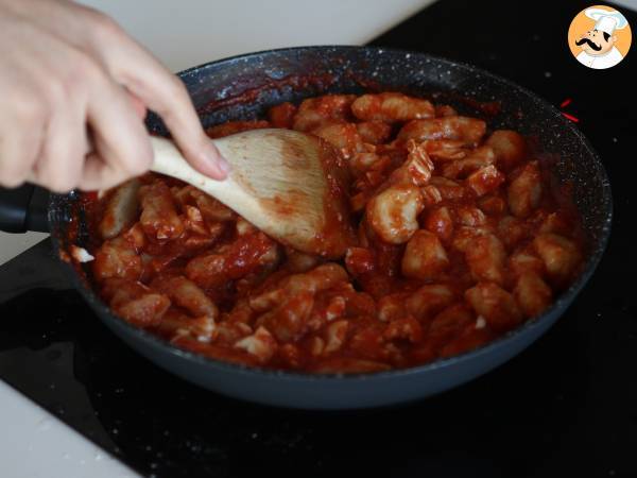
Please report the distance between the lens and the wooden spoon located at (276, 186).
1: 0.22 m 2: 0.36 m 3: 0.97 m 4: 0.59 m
4
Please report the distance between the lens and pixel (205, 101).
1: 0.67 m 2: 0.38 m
1
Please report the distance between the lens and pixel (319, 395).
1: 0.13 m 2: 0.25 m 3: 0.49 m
3
